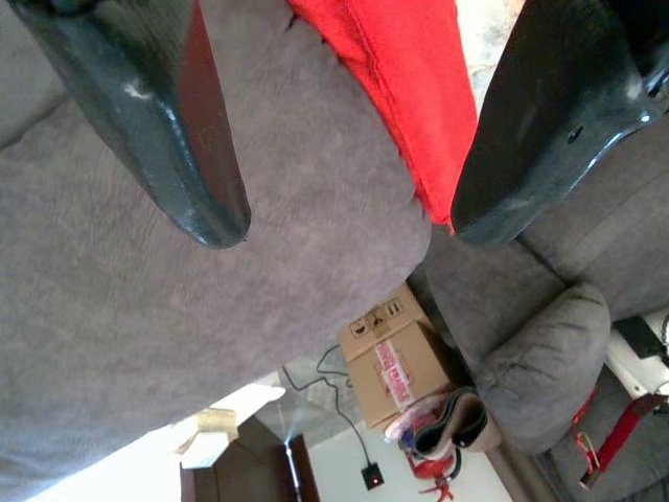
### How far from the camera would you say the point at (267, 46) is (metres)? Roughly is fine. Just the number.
0.25

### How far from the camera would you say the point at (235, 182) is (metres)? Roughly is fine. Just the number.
0.09

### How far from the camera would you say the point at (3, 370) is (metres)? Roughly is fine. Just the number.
0.30

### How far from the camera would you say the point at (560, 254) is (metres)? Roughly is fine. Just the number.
0.82

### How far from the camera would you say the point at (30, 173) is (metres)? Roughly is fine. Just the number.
0.26

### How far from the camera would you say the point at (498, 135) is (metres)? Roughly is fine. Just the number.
0.08

